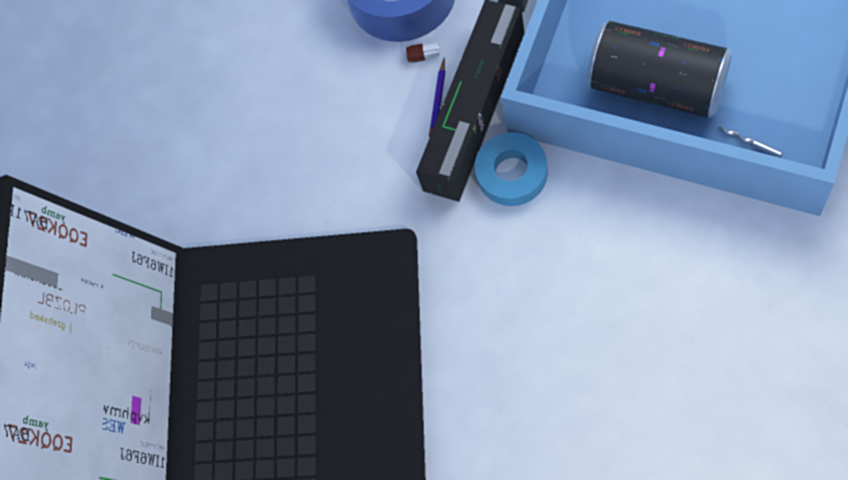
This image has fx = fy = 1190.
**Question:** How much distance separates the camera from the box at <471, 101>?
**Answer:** 111.9 cm

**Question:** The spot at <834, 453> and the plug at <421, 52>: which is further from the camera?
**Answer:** The plug at <421, 52>

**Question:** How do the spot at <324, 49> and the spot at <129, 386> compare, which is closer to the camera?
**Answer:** The spot at <129, 386>

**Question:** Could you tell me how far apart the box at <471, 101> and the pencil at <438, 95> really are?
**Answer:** 6.3 cm

